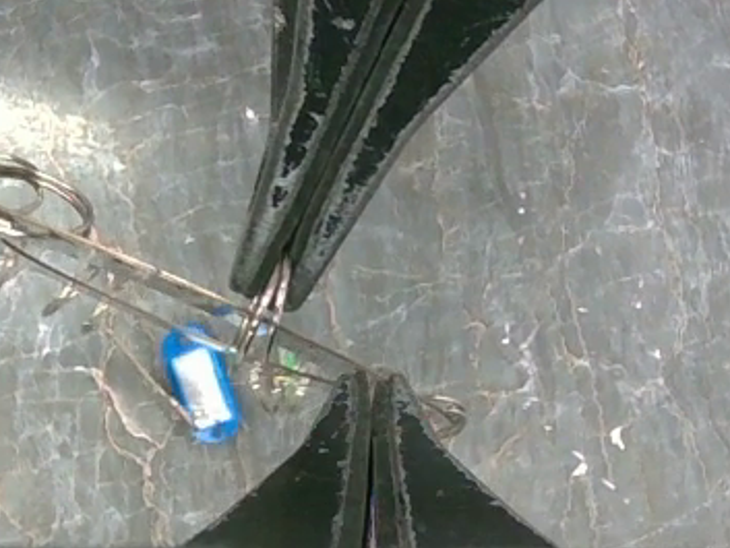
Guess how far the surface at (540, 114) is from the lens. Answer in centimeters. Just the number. 42.3
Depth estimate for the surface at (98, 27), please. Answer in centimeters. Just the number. 35.9
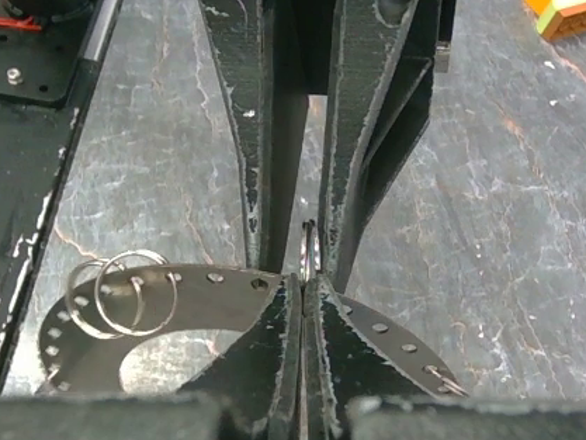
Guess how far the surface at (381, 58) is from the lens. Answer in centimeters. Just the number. 14.2
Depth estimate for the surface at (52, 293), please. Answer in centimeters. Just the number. 37.0
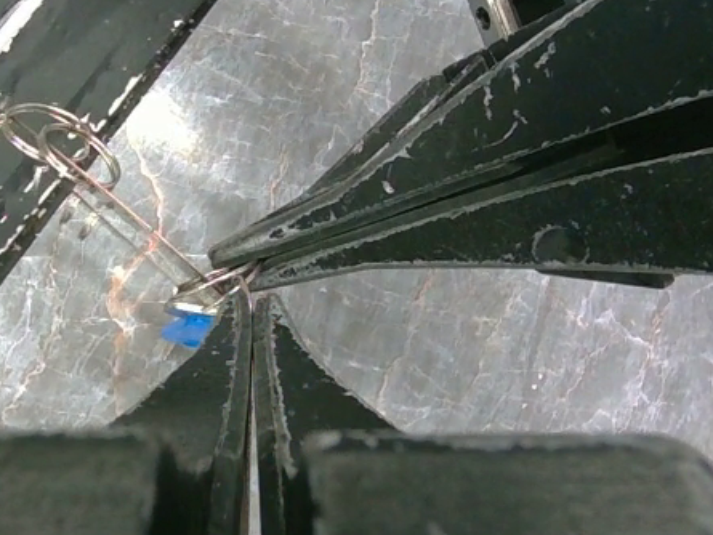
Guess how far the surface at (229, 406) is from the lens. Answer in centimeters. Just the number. 8.6
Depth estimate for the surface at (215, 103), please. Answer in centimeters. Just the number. 35.6
